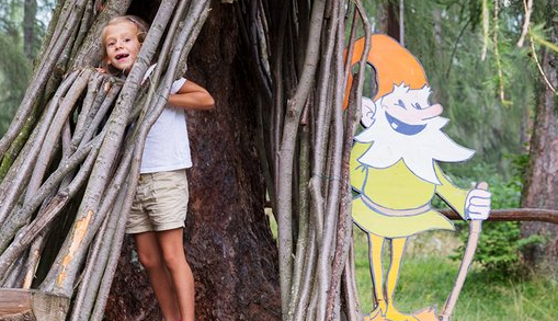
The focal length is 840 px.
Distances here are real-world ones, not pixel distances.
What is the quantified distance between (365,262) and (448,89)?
11.8ft

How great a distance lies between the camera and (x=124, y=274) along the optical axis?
4.18 meters

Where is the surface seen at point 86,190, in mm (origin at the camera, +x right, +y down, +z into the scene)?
(-756, 116, 3274)

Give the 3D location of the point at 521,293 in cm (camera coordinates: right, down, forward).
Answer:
(198, 108, 697)

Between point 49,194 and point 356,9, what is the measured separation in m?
1.66

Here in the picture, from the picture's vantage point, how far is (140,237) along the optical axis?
3.64 meters

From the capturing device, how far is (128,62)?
146 inches

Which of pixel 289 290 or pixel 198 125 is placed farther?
pixel 198 125

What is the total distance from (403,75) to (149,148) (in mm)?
1293

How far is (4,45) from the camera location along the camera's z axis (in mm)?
11881

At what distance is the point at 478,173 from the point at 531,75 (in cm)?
994

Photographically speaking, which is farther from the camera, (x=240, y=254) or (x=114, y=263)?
(x=240, y=254)

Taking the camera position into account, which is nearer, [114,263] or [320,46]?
[114,263]

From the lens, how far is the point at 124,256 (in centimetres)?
420

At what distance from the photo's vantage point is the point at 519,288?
716 cm

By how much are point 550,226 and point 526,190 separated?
14.9 inches

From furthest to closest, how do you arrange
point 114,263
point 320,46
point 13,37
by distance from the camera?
point 13,37 > point 320,46 > point 114,263

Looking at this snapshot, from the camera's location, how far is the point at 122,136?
3415mm

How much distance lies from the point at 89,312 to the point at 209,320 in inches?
38.7

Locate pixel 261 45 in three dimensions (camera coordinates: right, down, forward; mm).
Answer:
(-97, -633, 4644)

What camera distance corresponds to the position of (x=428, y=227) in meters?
3.95

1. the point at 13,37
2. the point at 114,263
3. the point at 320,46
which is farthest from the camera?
the point at 13,37

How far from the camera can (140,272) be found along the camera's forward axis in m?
4.18
